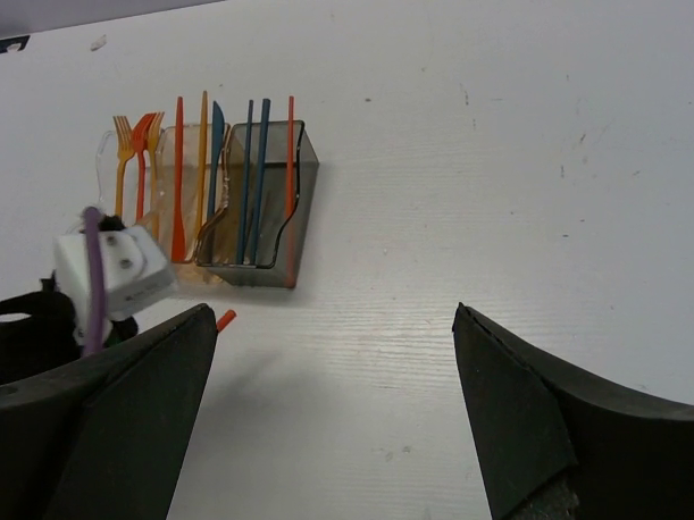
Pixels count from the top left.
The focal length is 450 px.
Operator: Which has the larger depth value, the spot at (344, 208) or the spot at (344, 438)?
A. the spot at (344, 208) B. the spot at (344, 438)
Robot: A
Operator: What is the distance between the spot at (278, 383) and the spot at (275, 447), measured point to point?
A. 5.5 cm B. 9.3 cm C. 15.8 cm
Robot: A
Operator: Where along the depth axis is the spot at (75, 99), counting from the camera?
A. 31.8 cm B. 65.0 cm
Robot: B
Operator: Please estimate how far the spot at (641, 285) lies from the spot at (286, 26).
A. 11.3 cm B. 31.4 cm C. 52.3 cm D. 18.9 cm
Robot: C
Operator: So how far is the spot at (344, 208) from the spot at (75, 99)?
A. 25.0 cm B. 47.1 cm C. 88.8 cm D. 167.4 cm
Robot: B
